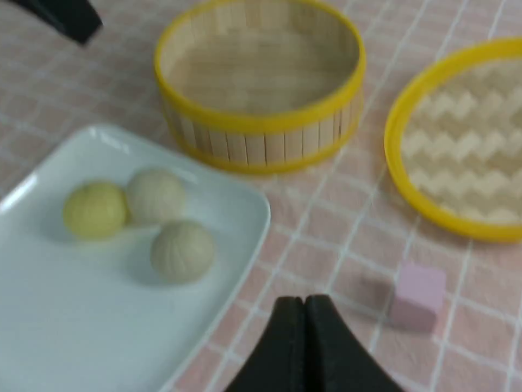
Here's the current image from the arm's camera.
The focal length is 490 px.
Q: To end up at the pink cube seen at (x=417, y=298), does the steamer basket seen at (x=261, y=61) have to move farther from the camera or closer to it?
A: closer
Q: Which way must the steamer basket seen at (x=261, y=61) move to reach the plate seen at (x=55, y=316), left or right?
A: left
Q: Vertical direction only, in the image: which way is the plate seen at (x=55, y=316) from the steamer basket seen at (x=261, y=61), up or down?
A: down
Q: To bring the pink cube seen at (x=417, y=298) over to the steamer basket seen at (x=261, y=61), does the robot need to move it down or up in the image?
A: up
